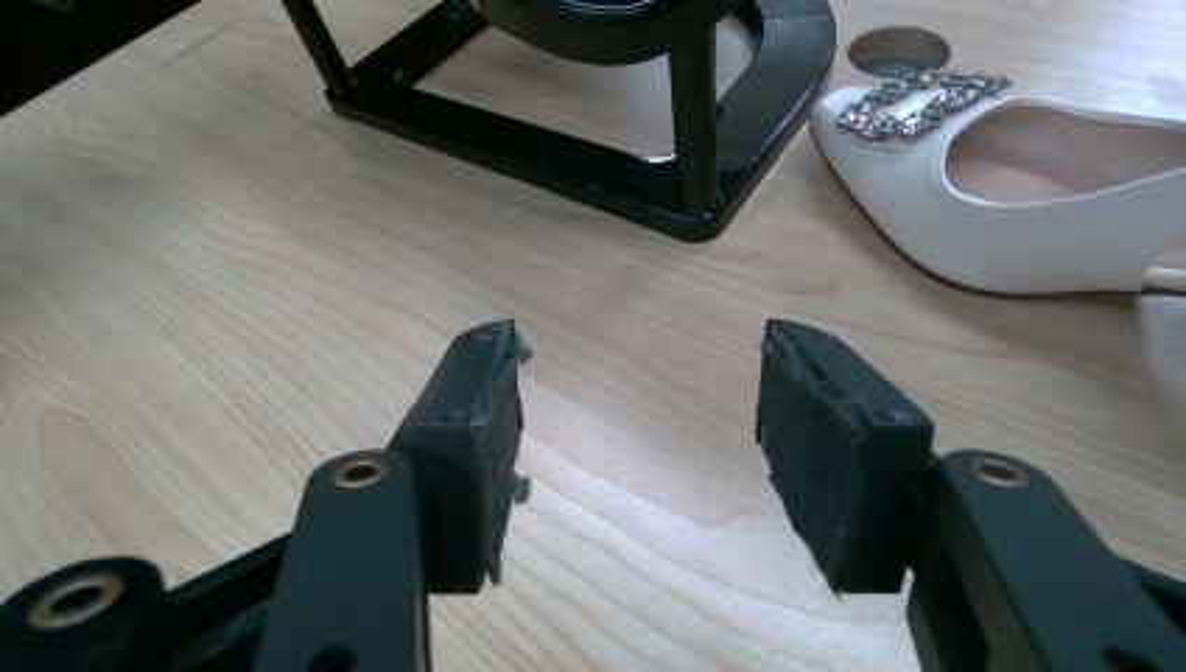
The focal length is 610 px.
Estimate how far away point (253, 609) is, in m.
0.062
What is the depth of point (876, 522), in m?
0.073
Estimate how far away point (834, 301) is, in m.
0.233
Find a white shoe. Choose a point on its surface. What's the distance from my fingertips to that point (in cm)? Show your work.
Where the fingertips would meet: pixel (639, 370), depth ≈ 11.2 cm
White shoe: pixel (952, 197), depth ≈ 20.2 cm
Ahead = object depth - fingertip depth = 20.2 - 11.2 = 9.0 cm
Right of the fingertips ≈ 11.2 cm
Down from the fingertips ≈ -5.3 cm
Straight-line distance = √(ahead² + right² + down²) = √(9.0² + 11.2² + (-5.3)²) = 15.3 cm
